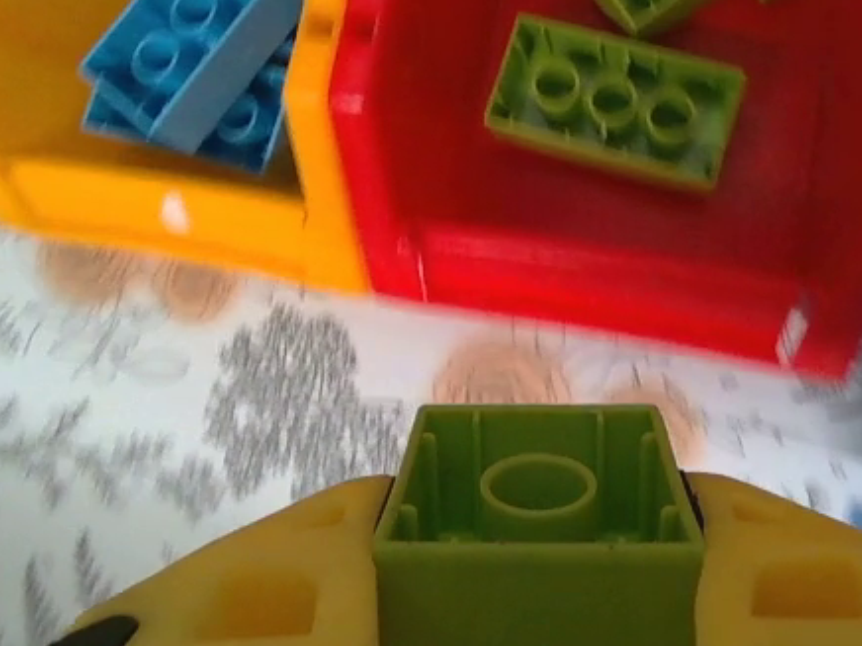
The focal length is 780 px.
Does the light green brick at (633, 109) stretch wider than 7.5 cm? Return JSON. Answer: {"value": false}
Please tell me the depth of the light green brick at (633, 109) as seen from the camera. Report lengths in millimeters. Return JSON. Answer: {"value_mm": 205}
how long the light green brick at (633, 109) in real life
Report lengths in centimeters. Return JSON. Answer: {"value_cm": 6.4}
